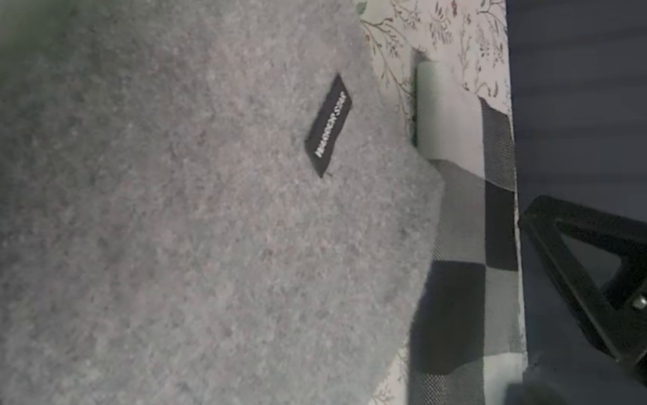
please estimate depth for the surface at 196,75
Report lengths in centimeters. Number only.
16.7
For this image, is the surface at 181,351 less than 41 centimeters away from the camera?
yes
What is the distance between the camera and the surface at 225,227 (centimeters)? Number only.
18.1
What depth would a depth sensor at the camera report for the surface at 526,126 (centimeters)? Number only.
76.0
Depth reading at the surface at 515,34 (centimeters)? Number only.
75.6
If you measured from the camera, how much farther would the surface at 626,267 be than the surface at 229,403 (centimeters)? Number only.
11.9
